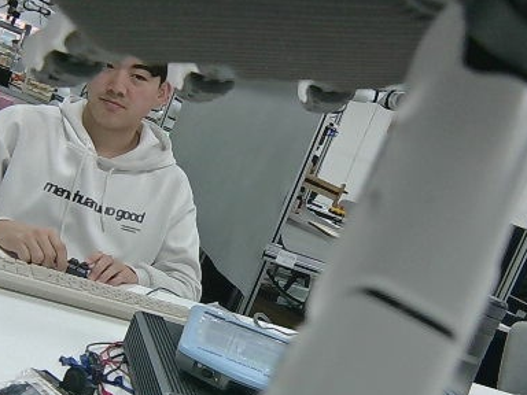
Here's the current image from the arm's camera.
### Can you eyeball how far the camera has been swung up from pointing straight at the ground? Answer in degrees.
roughly 88°

